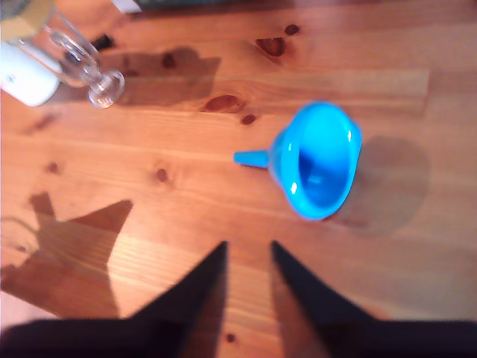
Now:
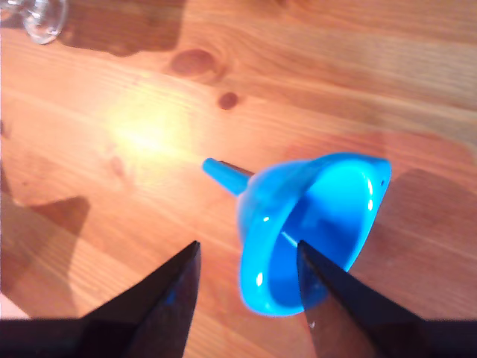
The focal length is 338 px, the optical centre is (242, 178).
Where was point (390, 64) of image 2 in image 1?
[349, 85]
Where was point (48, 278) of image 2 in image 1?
[89, 276]
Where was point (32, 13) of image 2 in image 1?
[99, 86]
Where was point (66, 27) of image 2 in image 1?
[123, 95]
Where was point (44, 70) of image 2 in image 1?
[101, 123]
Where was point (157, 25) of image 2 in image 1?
[195, 85]
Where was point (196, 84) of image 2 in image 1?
[225, 113]
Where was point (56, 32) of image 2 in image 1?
[114, 99]
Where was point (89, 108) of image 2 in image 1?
[139, 141]
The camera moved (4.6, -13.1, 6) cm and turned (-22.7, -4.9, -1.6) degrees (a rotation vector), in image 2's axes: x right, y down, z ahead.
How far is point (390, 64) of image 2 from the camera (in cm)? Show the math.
Match in image 1: (349, 85)
Lens distortion: small
Without the rotation = (349, 85) rotated by (22.7, 4.9, 1.6) degrees = (416, -90)
Disparity in y = -90 − 64 = -154 px
Pixels from centre = -90 − 178 = -268 px
Depth = (focal length × move down − pixels from centre × move ahead) / disparity = (338 × (-13.1) − (-268) × 6) / (-154) = (-4427.8 − (-1608)) / (-154) = -2819.8 / (-154) = 18.3 cm
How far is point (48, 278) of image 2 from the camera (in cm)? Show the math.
Match in image 1: (89, 276)
Lens distortion: small
Without the rotation = (89, 276) rotated by (22.7, 4.9, 1.6) degrees = (126, 135)
Disparity in y = 135 − 278 = -143 px
Pixels from centre = 135 − 178 = -43 px
Depth = (focal length × move down − pixels from centre × move ahead) / disparity = (338 × (-13.1) − (-43) × 6) / (-143) = (-4427.8 − (-258)) / (-143) = -4169.8 / (-143) = 29.2 cm
